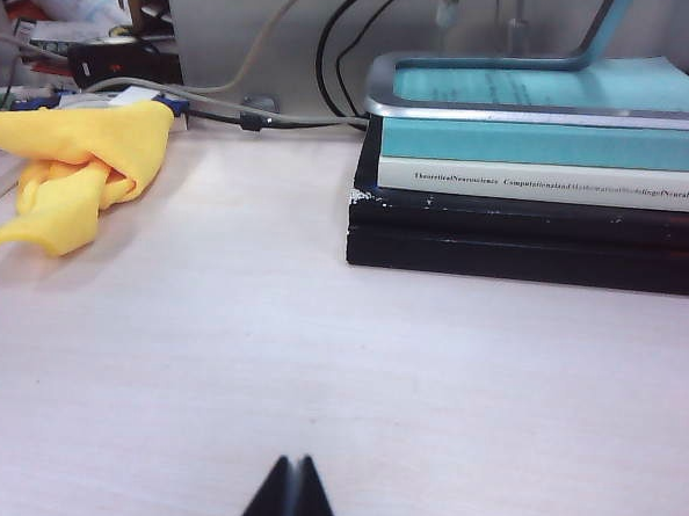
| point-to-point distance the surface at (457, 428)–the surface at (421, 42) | 0.416 metres |
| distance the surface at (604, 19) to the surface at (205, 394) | 0.415 metres |
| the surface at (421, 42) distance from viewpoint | 0.550 metres |
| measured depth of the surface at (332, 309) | 0.353 metres |
